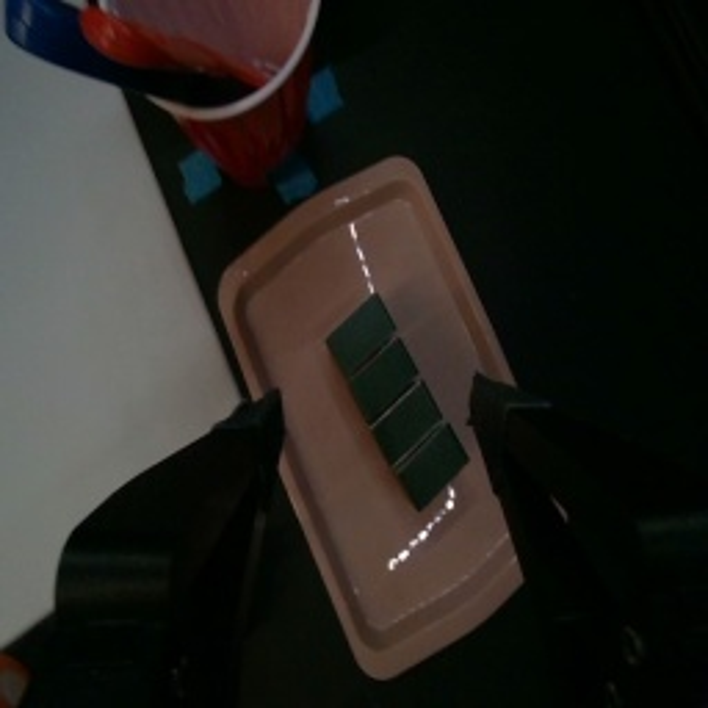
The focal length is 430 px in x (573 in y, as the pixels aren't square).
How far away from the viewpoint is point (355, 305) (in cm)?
29.2

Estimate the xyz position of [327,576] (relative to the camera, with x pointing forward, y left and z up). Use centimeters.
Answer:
(26.4, 1.8, -10.2)

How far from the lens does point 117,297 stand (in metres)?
0.29

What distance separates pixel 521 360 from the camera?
0.29m

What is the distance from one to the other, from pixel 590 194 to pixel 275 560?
28.7cm

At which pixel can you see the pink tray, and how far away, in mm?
(418, 595), 270 mm

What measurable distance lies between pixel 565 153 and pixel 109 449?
0.35 metres

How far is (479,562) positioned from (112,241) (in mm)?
291

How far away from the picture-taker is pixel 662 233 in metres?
0.30

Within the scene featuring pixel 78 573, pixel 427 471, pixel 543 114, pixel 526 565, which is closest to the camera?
pixel 78 573

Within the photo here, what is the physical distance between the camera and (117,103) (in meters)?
0.30

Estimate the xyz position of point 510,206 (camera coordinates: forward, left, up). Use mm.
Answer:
(304, -108, 79)

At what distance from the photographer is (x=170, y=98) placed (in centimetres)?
18.2

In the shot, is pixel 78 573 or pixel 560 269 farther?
pixel 560 269

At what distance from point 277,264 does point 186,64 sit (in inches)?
4.93

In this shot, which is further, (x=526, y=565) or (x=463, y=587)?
(x=463, y=587)

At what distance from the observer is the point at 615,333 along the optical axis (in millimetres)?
295

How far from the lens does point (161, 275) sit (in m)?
0.29
